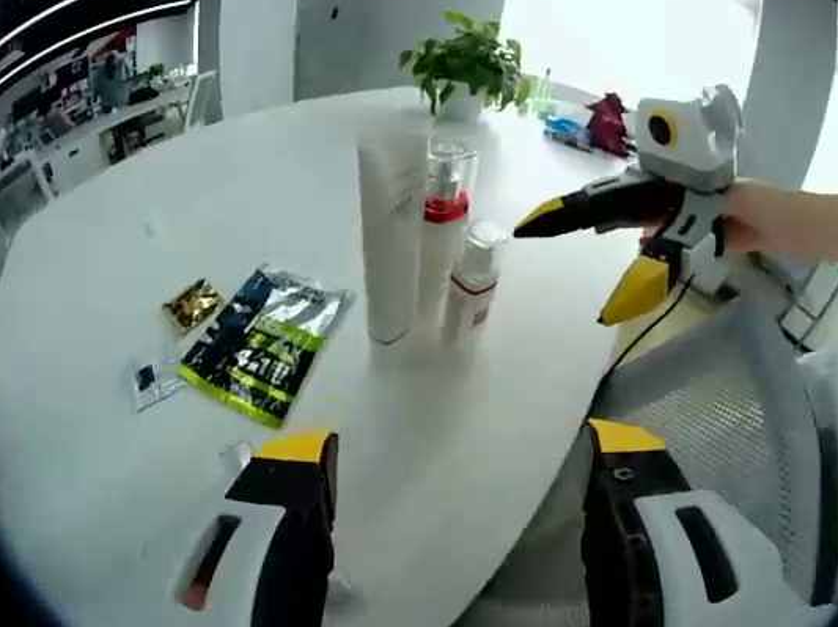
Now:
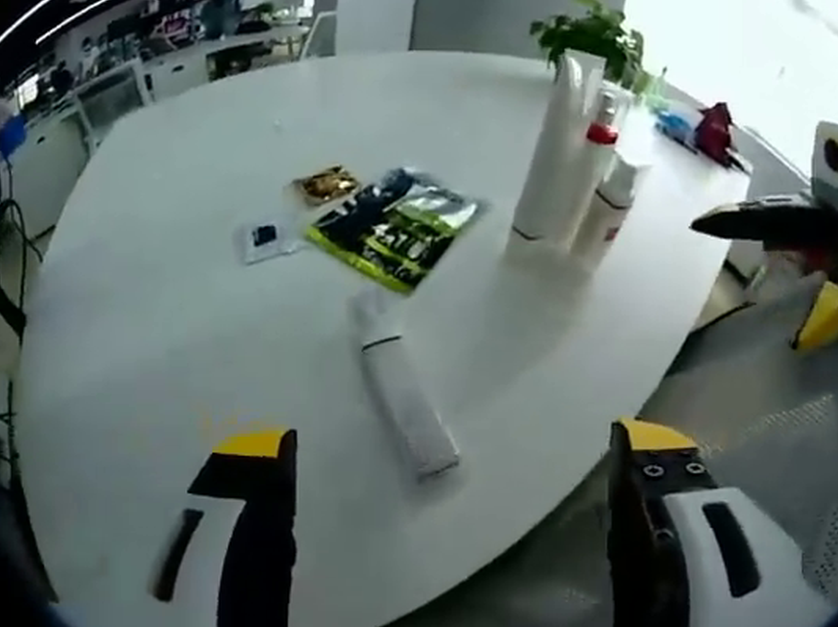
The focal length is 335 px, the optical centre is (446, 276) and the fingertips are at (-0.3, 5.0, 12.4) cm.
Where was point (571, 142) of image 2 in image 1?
[402, 232]
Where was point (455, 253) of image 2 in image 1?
[321, 367]
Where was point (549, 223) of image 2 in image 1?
[401, 326]
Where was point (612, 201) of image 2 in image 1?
[470, 288]
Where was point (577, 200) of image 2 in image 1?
[431, 291]
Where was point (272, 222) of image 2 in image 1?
[150, 361]
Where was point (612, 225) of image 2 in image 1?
[478, 310]
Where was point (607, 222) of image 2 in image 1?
[471, 309]
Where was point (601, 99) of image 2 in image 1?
[436, 169]
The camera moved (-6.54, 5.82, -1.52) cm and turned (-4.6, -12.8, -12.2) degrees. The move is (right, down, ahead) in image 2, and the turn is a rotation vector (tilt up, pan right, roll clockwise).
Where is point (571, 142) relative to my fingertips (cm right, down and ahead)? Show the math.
Match in image 1: (402, 232)
Lens distortion: too large to triangulate
Estimated depth: about 21.1 cm
Right of the camera: about 8.9 cm
Down from the camera: about -9.5 cm
From the fingertips = (right, down, depth) - fingertips = (8.9, -9.5, 21.1) - (-0.3, 5.0, 12.4) = (9.2, -14.5, 8.7) cm
If I closed now, would that point be between the fingertips? no
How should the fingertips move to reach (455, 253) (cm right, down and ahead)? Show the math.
Match in image 1: (321, 367)
Lens distortion: too large to triangulate
Estimated depth: about 29.6 cm
Right of the camera = (x - centre x) * depth / focal length = (455 - 446) * 29.6 / 335 = 0.8 cm
Down from the camera = (y - centre y) * depth / focal length = (253 - 276) * 29.6 / 335 = -2.0 cm
From the fingertips = (right, down, depth) - fingertips = (0.8, -2.0, 29.6) - (-0.3, 5.0, 12.4) = (1.1, -7.0, 17.2) cm
If I closed now, would that point be between the fingertips? no
